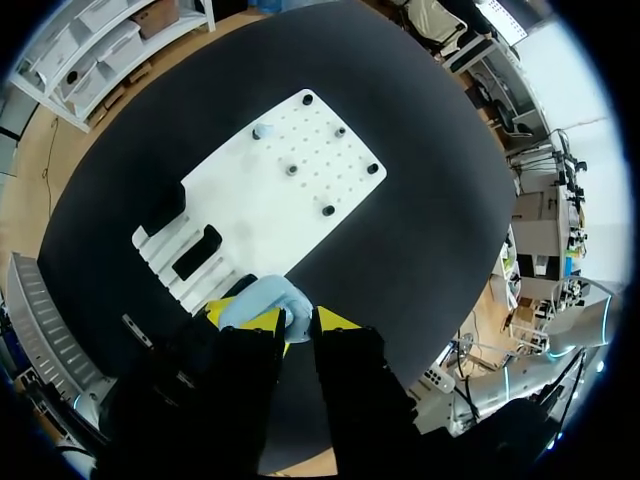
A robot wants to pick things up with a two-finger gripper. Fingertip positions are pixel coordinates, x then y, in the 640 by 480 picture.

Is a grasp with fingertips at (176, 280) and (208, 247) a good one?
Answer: No

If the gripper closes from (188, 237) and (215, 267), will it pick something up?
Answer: Yes

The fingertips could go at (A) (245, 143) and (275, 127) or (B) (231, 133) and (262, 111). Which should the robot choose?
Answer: A

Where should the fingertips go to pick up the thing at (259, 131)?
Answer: [[245, 137], [278, 135]]

